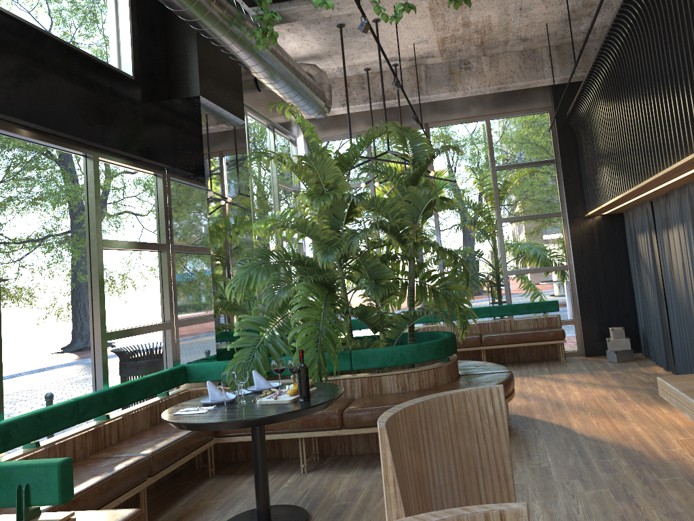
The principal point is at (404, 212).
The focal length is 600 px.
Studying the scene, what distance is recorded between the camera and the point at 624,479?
384 centimetres

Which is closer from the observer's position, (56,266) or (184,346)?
(56,266)

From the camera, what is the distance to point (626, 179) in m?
6.21

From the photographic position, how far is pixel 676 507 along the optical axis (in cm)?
335

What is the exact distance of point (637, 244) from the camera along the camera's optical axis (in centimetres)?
798

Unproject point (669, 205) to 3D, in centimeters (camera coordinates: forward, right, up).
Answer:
(641, 283, 8)

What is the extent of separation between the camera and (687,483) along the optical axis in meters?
3.68

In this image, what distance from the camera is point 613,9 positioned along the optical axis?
7.49 m

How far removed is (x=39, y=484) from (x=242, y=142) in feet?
14.9

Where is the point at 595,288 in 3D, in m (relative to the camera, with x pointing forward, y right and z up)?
(8.79, 2.79, -1.11)

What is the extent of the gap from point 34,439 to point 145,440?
2.60 feet

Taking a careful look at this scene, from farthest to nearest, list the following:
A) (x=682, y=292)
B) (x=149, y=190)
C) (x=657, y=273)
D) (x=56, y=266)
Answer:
(x=657, y=273) > (x=682, y=292) > (x=149, y=190) > (x=56, y=266)

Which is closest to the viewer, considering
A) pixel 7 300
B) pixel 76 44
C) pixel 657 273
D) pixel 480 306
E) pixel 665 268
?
pixel 7 300

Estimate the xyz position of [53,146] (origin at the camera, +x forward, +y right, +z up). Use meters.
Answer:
(4.19, -2.45, 0.46)

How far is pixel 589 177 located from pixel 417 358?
4421 millimetres

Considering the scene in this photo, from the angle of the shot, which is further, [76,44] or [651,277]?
[651,277]

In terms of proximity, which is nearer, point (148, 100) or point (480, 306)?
point (148, 100)

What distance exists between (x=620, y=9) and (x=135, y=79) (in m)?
4.17

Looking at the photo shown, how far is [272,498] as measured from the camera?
413 cm

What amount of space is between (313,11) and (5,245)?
328 centimetres

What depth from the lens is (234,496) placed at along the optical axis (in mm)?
4259

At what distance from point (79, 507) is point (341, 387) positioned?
1.55 meters

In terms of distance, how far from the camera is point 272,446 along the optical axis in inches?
201
